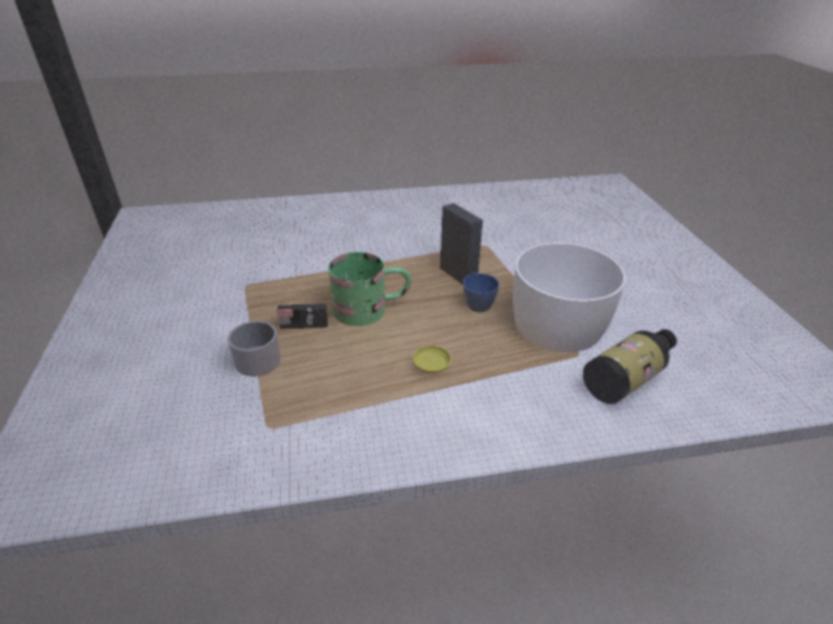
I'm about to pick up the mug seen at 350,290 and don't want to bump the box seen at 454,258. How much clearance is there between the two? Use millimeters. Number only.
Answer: 101
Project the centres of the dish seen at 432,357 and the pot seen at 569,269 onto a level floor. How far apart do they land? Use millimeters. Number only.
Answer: 216
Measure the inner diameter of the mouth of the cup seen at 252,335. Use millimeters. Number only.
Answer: 58
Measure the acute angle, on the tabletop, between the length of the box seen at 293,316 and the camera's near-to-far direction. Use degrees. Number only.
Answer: 86
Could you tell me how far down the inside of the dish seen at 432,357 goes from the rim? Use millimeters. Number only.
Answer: 10
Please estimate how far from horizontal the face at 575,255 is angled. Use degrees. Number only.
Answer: 89
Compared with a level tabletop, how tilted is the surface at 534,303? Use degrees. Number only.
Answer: 89
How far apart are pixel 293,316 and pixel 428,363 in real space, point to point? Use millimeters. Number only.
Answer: 214
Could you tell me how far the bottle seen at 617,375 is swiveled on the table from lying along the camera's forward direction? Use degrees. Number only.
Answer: 52
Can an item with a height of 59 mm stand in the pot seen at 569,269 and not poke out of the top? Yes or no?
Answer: yes
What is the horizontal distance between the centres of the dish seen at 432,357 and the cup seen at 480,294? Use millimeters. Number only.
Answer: 159
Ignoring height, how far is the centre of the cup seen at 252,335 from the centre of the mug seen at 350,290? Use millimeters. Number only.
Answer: 178
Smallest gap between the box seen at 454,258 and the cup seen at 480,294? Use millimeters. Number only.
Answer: 23
